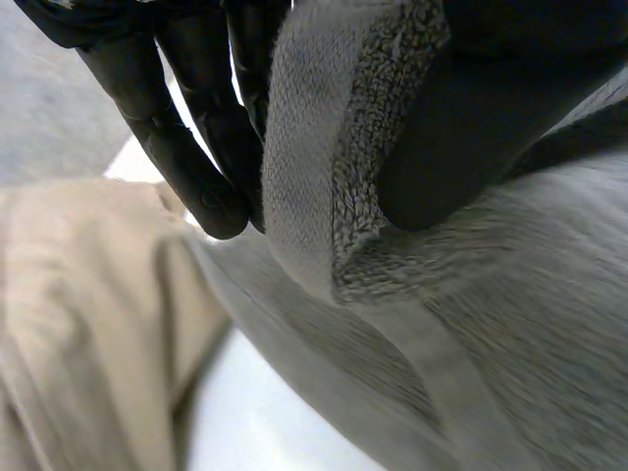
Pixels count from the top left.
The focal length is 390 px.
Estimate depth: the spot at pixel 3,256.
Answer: 15.4 cm
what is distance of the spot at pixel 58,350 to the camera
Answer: 14.7 cm
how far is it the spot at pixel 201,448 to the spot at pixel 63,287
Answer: 9.7 cm
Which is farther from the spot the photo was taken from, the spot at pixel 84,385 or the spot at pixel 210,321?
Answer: the spot at pixel 210,321
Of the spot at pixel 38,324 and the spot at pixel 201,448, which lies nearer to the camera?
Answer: the spot at pixel 38,324
